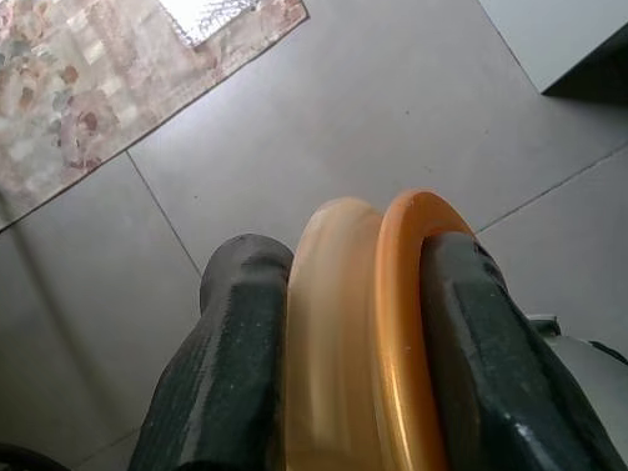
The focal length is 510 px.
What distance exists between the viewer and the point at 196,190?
2.339ft

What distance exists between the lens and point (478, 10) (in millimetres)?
625

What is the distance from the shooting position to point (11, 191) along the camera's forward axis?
0.770m

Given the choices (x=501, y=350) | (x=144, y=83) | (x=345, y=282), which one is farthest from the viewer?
(x=144, y=83)

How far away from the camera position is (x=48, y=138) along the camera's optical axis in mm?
751

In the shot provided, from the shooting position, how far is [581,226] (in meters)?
0.619

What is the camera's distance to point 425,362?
2.81 inches

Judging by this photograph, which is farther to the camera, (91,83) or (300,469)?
(91,83)

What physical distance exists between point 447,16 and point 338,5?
0.139 metres

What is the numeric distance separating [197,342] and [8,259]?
0.852m

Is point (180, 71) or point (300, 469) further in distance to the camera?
point (180, 71)

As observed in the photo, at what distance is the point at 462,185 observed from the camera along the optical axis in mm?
644

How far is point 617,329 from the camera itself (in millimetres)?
617

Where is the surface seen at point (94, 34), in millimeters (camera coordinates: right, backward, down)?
(-315, -721, -288)

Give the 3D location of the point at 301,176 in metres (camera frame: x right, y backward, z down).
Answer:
(-0.017, -0.682, -0.079)

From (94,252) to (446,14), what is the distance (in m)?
0.593
